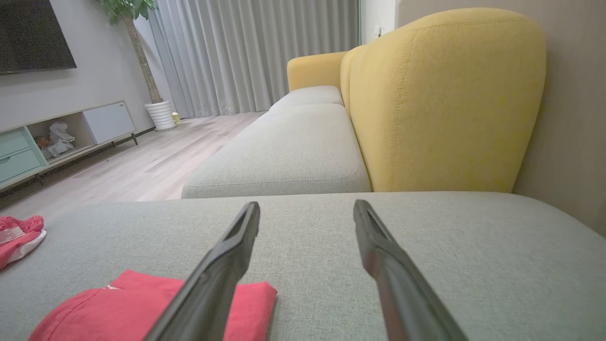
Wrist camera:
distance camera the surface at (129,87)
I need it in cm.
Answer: 294.8 centimeters
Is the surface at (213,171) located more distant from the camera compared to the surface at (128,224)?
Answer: yes
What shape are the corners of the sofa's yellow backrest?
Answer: The corners of the yellow backrest are rounded.
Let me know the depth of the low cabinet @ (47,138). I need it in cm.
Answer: 199.9 centimeters
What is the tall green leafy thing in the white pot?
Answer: It is a potted plant with a long, slender trunk.
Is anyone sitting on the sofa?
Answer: No, nobody is.
